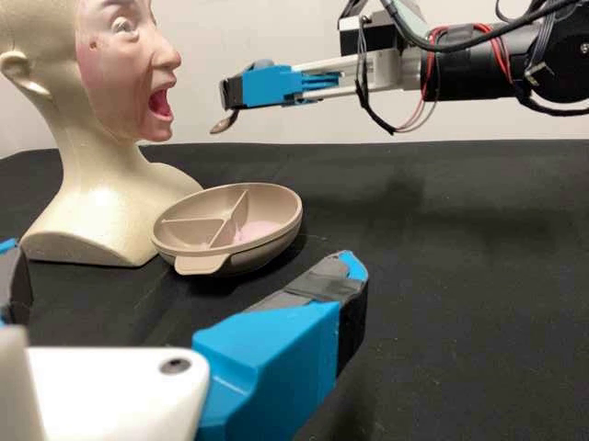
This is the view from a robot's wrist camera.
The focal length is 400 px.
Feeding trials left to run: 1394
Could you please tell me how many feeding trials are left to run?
1394 feeding trials

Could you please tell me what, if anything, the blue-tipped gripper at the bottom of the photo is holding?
The gripper at the bottom of the photo is not holding anything.

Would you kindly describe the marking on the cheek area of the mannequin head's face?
A reddish patch with a small dark spot

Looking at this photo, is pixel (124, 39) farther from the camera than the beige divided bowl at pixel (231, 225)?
no

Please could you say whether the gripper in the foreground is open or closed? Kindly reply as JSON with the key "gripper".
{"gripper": "open"}

